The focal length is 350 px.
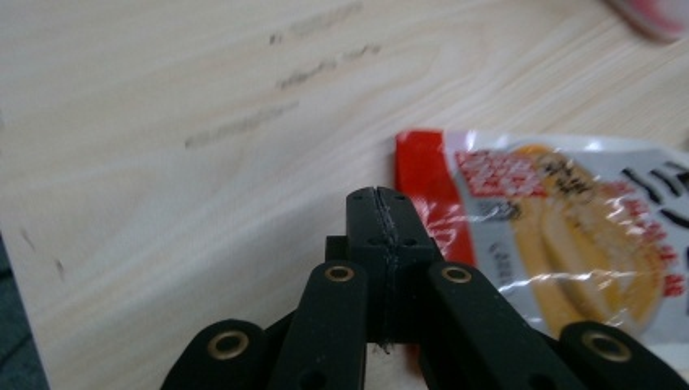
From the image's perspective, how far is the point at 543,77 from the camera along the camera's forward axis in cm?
17.0

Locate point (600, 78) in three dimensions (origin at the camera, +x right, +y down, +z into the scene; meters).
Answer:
(0.127, -0.058, 0.174)

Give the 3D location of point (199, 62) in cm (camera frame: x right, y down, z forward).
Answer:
(-6.3, -5.7, 15.1)

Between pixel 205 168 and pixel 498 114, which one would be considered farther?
pixel 498 114

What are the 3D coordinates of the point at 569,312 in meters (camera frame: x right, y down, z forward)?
(0.073, 0.038, 0.114)

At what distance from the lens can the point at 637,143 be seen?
162 mm

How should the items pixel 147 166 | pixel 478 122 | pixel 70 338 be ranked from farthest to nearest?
pixel 478 122
pixel 147 166
pixel 70 338

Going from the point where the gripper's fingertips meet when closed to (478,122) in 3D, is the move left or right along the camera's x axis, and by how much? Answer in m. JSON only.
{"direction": "right", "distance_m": 0.050}

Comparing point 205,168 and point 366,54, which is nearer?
point 205,168

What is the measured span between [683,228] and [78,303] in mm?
231

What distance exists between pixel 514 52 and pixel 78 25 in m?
0.200

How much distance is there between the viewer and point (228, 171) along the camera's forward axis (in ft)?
0.442

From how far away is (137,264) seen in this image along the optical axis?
119mm

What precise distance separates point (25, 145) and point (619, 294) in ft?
0.751

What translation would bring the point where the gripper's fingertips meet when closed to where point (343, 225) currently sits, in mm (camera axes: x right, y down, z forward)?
(-10, 4, 20)

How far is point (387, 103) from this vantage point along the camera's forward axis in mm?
154

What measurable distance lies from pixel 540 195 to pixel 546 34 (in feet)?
0.305

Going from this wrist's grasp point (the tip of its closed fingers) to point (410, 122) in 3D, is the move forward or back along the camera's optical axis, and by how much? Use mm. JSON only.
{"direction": "forward", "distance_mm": 39}

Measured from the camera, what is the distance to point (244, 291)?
0.120 m

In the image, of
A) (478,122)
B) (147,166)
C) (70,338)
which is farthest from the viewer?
(478,122)

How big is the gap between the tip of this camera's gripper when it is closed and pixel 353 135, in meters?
0.047

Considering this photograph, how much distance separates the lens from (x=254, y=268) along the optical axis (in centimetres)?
12.3

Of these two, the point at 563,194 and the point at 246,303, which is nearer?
the point at 246,303

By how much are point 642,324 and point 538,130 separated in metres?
0.085

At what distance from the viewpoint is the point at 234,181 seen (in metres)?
0.134

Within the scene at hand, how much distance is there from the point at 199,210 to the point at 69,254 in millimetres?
44

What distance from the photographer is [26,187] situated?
124mm
